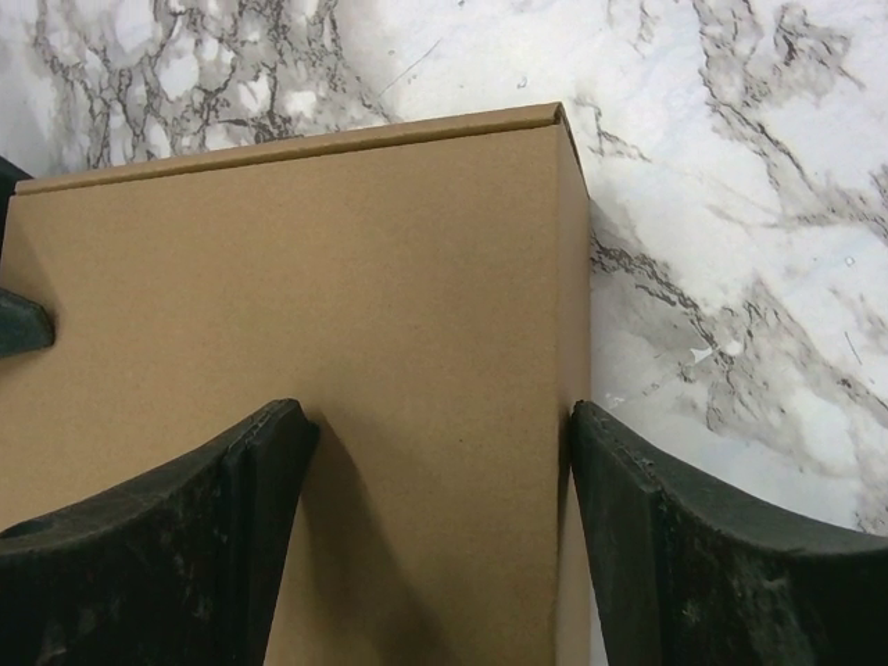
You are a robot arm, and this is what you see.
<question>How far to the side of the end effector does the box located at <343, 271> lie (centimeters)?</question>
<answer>Around 2.3 cm left.</answer>
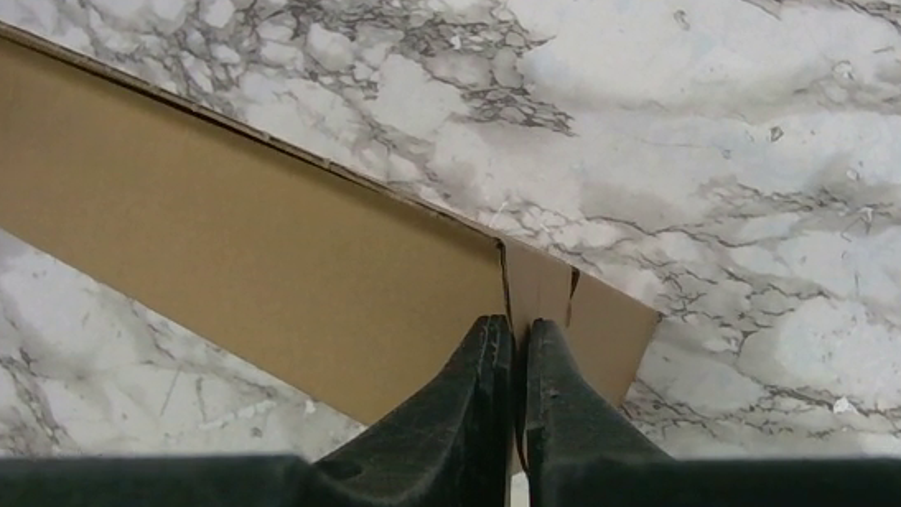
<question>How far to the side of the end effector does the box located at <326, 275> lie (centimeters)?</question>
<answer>Around 5.5 cm left.</answer>
